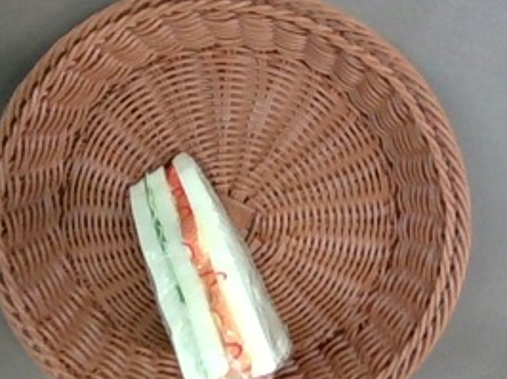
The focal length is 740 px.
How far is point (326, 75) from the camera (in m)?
0.46
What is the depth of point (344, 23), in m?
0.41
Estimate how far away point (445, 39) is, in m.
0.46
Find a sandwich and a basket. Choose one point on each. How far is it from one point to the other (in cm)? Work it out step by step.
Sandwich: pixel (225, 326), depth ≈ 39.9 cm
Basket: pixel (319, 132), depth ≈ 46.1 cm
Offset across the image ≈ 12.4 cm
Depth offset = 46.1 − 39.9 = 6.2 cm
Total distance = √(offset across the image² + depth offset²) = √(12.4² + 6.2²) = 13.9 cm
